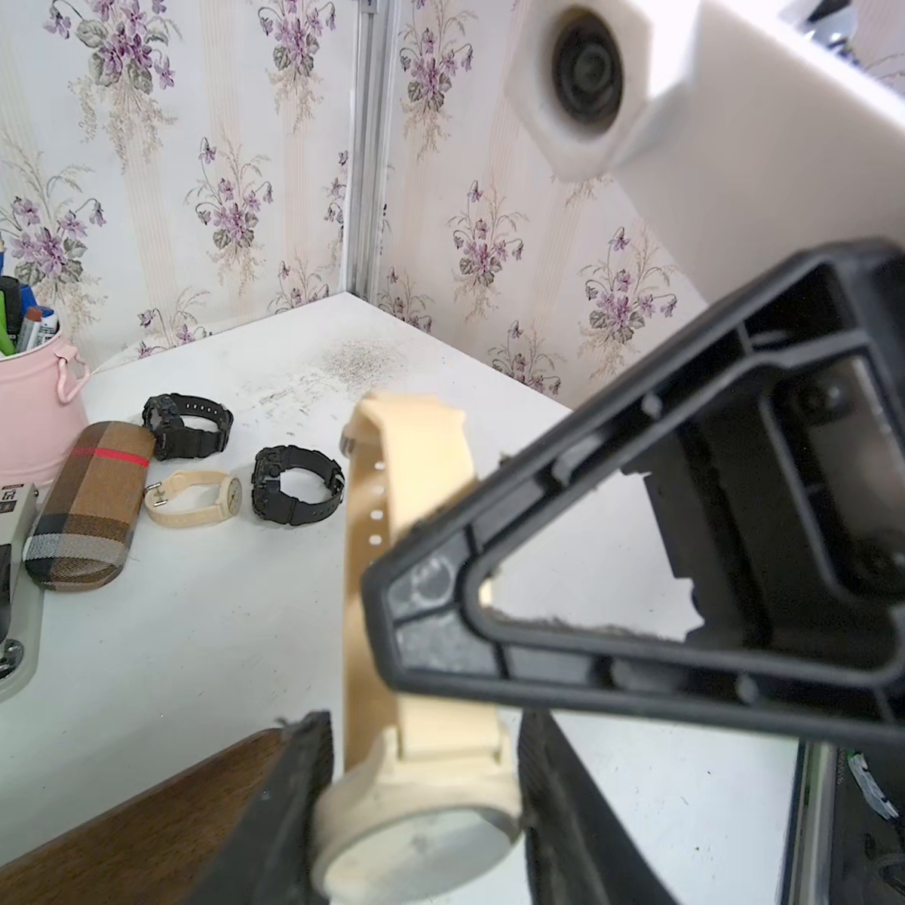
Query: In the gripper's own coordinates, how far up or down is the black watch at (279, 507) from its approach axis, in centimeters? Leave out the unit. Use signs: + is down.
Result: 14.2
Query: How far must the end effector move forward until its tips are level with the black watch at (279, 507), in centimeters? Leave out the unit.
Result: 28.9
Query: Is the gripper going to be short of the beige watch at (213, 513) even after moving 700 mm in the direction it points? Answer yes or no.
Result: no
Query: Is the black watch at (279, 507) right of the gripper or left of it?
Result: left
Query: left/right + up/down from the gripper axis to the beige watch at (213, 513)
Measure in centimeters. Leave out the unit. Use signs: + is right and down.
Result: (-17.5, 14.6)
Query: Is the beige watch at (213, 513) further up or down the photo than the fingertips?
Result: up
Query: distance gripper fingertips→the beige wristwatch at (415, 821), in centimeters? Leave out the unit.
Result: 2.7
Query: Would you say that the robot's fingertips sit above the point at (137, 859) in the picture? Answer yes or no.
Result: yes
